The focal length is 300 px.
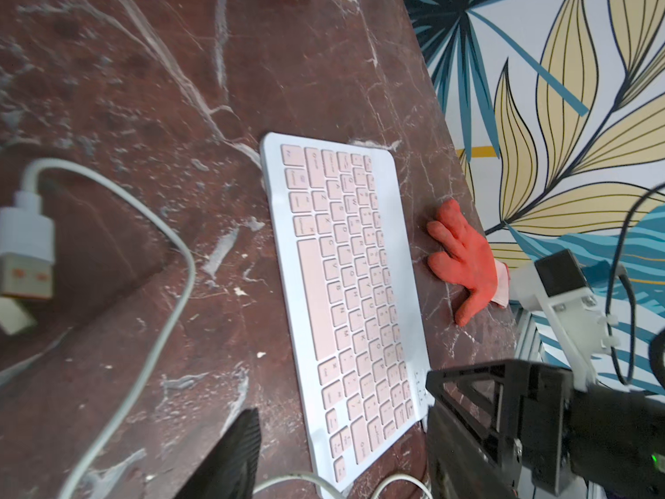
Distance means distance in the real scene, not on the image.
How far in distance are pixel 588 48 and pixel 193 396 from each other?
50.0cm

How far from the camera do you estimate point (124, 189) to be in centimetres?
15.6

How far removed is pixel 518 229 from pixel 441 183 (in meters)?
0.200

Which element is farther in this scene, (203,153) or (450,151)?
(450,151)

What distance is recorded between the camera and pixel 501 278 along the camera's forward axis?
0.445 metres

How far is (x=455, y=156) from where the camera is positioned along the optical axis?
1.364ft

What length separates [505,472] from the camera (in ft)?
0.617

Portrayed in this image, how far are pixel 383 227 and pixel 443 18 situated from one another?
12.79 inches

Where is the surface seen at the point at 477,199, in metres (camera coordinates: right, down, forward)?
(0.249, -0.080, 0.500)

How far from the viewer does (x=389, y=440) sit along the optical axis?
253 mm

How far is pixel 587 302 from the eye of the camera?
206mm

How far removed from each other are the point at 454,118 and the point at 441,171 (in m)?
0.135

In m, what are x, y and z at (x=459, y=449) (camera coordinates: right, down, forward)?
(0.032, 0.046, 0.072)

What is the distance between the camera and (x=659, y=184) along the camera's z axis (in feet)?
1.135

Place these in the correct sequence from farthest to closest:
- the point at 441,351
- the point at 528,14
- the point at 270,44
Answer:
the point at 528,14, the point at 441,351, the point at 270,44

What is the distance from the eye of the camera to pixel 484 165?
0.467 metres

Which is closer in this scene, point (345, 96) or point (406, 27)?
point (345, 96)
